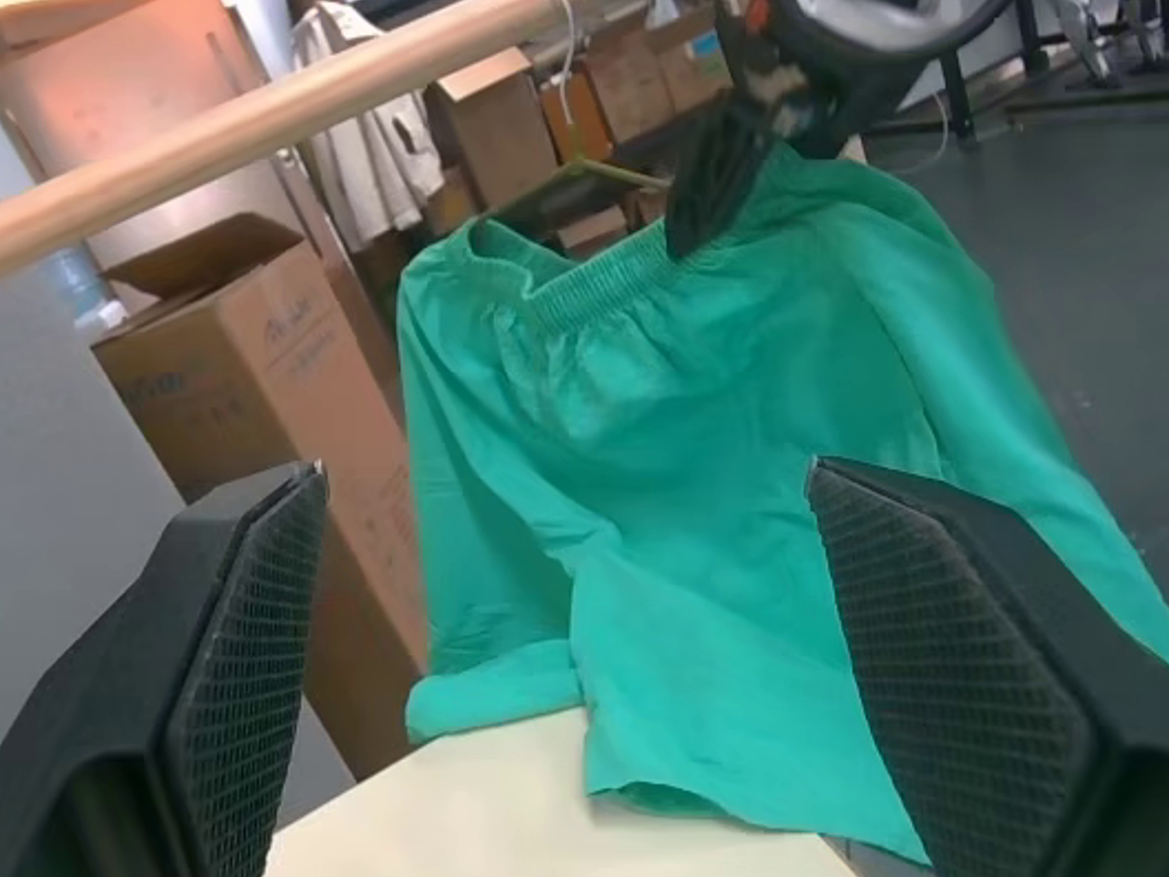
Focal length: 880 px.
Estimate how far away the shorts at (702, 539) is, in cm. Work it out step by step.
True size ≈ 33.8 cm
Edge pixels: (406, 709), (1018, 360)
Size in the image = √((1018 - 406)² + (709 - 360)²) = 705 px
Distance = focal length · true size / size in the image = 880 · 33.8 / 705 = 42.2 cm
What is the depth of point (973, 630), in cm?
7.2
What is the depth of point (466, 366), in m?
0.469
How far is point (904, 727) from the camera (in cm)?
8.3
